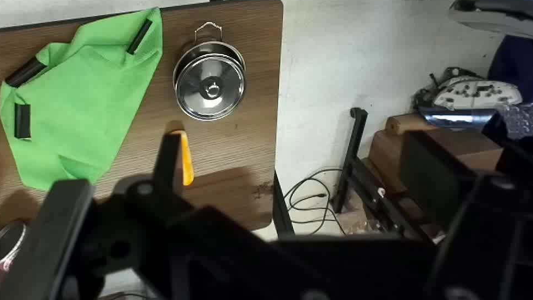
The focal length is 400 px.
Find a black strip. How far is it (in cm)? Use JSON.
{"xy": [33, 67], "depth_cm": 48.0}
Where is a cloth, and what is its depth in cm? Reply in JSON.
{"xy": [82, 95], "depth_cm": 51.5}
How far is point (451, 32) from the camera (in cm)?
139.0
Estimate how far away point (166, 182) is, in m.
0.12
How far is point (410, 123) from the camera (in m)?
1.47
